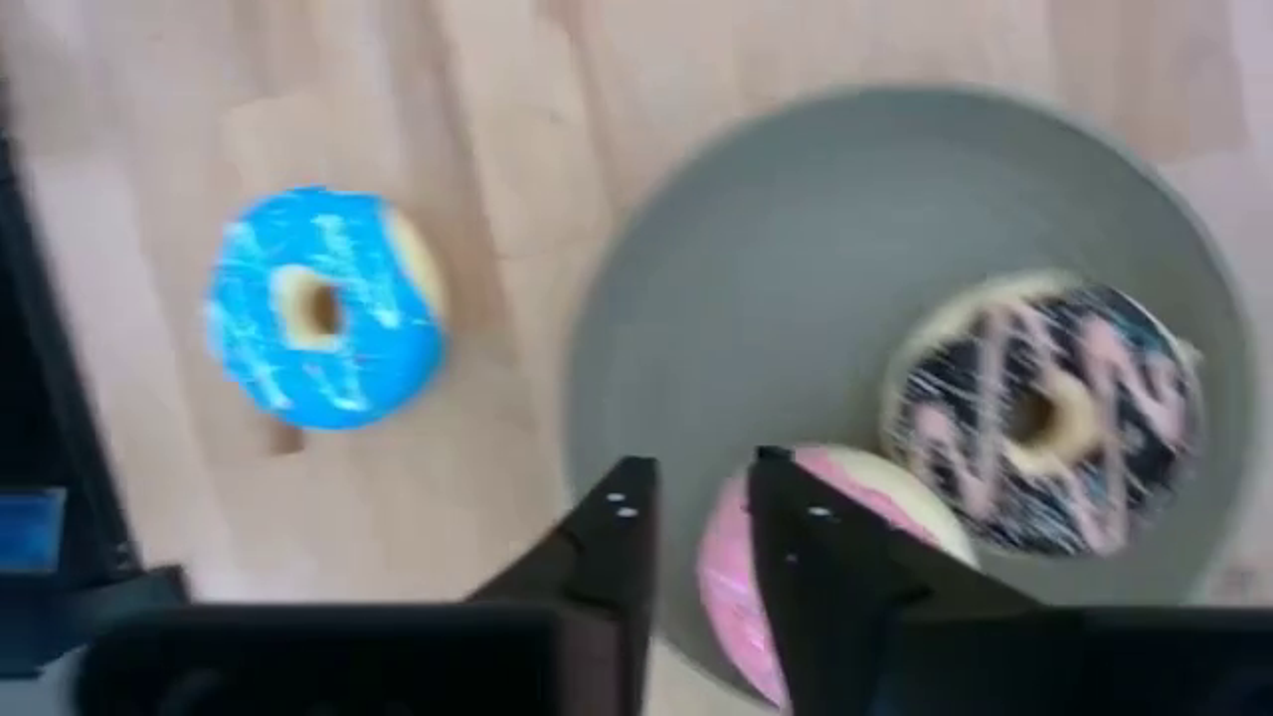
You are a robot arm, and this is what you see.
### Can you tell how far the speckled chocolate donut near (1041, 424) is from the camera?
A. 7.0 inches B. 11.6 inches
A

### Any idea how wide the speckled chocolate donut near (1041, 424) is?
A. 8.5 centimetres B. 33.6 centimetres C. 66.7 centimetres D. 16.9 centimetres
A

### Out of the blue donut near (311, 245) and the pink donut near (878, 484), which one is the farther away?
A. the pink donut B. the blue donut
B

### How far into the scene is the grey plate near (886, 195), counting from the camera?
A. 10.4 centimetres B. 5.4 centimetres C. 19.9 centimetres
C

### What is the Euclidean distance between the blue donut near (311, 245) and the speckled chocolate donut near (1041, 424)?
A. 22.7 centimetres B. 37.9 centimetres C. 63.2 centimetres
A

